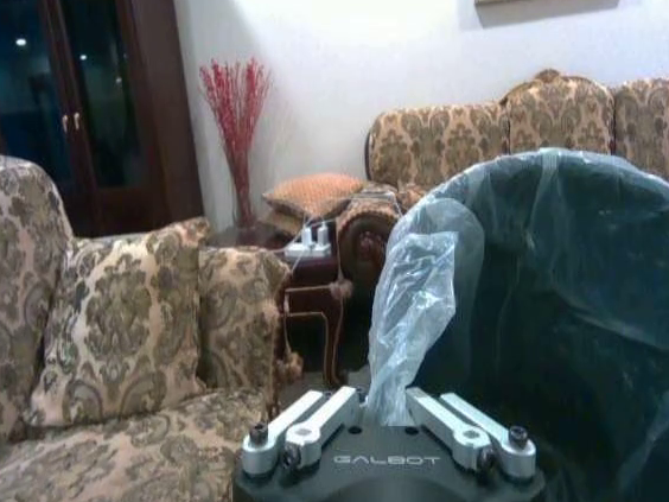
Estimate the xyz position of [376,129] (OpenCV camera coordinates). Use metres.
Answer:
(0.231, -0.492, 2.077)

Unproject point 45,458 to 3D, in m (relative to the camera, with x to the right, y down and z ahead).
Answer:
(-0.635, 0.343, 0.877)

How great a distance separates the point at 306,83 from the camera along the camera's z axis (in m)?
2.36

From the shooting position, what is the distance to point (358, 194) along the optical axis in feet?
6.07

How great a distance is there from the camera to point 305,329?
70.62 inches

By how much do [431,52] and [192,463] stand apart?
6.746 feet

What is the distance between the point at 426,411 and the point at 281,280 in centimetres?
104.3

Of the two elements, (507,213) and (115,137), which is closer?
(507,213)

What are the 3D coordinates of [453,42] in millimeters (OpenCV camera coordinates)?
(696, -913, 2205)

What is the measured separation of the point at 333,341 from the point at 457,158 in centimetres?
96.9

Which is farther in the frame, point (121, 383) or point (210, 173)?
point (210, 173)

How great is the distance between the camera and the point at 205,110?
247.6 centimetres

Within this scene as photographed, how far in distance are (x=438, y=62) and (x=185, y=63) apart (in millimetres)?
1547

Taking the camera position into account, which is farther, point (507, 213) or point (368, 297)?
point (368, 297)

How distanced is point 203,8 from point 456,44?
1520 mm

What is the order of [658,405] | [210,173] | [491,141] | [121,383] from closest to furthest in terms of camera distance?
1. [658,405]
2. [121,383]
3. [491,141]
4. [210,173]

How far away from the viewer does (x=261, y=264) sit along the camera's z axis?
1.15m

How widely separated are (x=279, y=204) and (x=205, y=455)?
129.1cm

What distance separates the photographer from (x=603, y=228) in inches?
8.63

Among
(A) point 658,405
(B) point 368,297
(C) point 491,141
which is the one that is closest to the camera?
(A) point 658,405

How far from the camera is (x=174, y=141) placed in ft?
7.60

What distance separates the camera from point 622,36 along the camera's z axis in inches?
81.73

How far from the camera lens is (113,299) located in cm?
102.7
